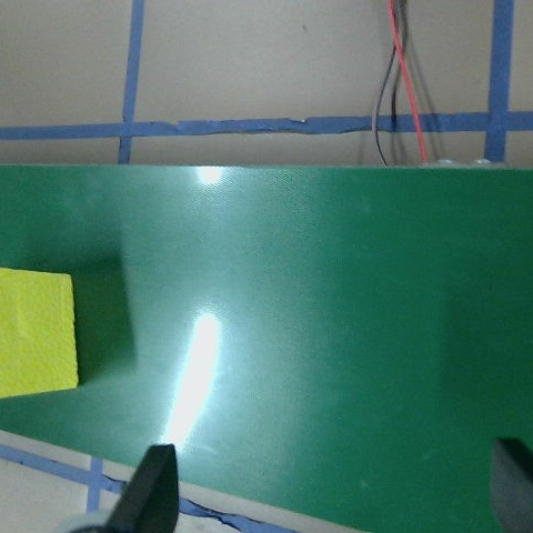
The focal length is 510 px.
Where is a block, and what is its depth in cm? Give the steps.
Location: (6, 334)
Endpoints: (7, 269), (7, 396)
Apparent size = 396 − 269 = 127 px
Actual size ≈ 5.8 cm
Distance = focal length × actual size / apparent size = 510 × 5.8 / 127 = 23.3 cm
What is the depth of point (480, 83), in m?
0.266
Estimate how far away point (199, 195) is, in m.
0.247
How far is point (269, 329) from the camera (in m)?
0.231
